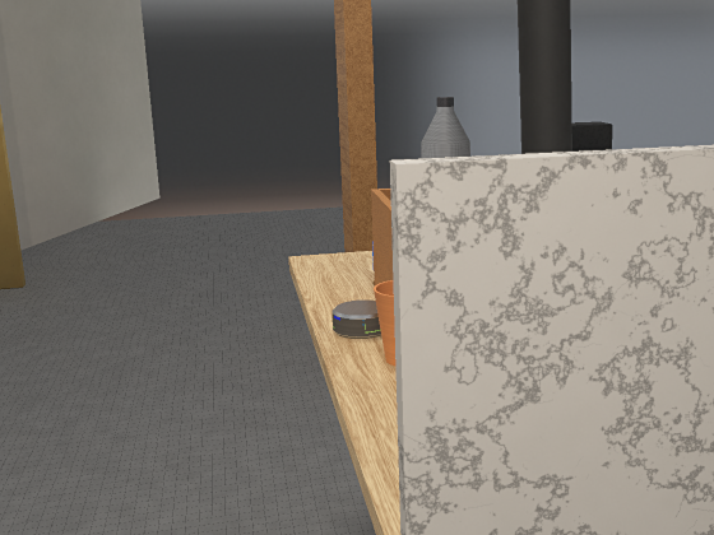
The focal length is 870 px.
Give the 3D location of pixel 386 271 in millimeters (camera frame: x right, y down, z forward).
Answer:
(47, 7, 1350)

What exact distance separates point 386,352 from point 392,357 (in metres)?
0.011

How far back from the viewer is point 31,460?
239.3cm

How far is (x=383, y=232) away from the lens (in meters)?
1.361

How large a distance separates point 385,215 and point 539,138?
616mm

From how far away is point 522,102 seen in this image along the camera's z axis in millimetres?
725

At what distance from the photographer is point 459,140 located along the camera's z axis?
152.4cm

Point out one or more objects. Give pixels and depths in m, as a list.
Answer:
- can (356,320): 1.231 m

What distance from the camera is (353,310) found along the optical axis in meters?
1.258

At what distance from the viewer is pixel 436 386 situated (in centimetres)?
55.7

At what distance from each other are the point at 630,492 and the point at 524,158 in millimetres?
254

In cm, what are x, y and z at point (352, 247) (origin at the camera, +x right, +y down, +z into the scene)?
(-1.3, -6.4, 282.5)

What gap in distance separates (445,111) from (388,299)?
1.802 ft

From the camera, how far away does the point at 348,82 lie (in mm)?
2677

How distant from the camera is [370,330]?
123.5 centimetres
